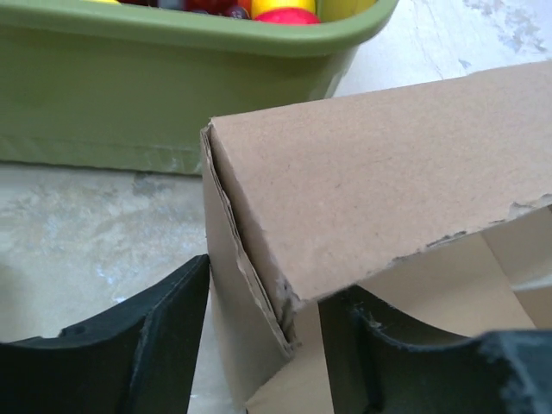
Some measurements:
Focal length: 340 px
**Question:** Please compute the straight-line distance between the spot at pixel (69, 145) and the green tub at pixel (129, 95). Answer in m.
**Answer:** 0.081

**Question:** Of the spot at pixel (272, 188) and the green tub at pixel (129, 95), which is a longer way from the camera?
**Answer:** green tub at pixel (129, 95)

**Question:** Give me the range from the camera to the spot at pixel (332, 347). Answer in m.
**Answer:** 0.113

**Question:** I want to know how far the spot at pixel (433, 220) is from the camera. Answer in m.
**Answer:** 0.099

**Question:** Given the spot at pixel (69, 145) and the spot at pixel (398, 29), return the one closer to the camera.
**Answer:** spot at pixel (69, 145)

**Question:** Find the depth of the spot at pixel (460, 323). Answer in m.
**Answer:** 0.275

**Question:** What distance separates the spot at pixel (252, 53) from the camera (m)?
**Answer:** 0.154

